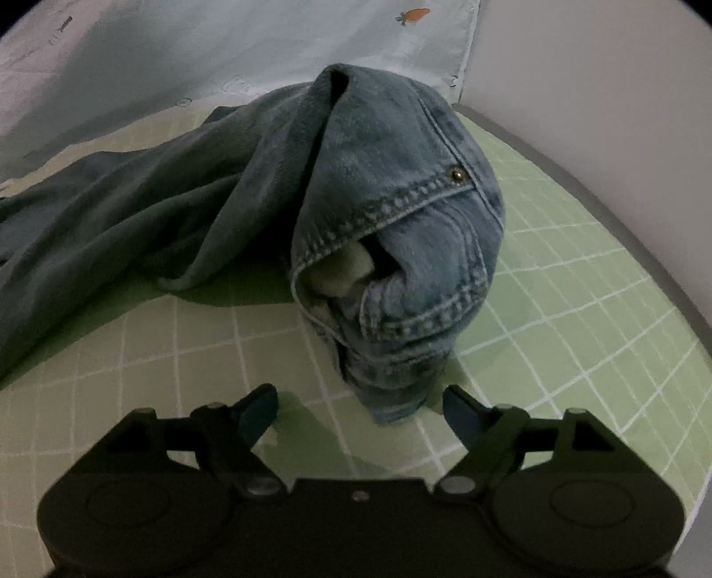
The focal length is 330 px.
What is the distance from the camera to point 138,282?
173 mm

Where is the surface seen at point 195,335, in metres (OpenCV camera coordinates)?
(-0.090, 0.014, 0.159)

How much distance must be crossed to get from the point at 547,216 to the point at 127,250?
1.099 ft

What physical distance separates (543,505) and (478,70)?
0.660 metres

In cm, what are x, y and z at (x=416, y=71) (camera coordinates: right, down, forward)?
(9.8, -45.1, 50.3)

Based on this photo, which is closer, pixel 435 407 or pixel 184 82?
pixel 435 407

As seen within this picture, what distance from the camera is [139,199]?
0.176 meters

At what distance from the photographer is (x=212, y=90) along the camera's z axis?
1.265ft

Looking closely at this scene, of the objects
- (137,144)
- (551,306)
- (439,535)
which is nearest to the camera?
(439,535)

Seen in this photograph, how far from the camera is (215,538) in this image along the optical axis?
0.039 metres

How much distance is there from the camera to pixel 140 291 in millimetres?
170

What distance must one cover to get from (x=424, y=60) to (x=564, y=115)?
0.976ft

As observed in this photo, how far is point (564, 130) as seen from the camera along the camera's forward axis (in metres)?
0.359

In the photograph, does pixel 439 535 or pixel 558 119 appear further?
pixel 558 119

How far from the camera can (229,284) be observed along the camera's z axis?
0.181 m

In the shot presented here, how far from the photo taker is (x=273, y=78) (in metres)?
0.440

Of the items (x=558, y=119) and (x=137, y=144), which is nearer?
(x=137, y=144)

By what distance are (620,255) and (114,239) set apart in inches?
16.06

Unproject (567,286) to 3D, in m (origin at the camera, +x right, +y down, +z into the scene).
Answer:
(0.148, -0.017, 0.209)

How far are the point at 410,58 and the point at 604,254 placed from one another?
501 mm

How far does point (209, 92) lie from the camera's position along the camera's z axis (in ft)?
1.245

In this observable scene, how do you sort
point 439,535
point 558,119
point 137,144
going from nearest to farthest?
1. point 439,535
2. point 137,144
3. point 558,119

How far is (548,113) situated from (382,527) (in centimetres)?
53.7
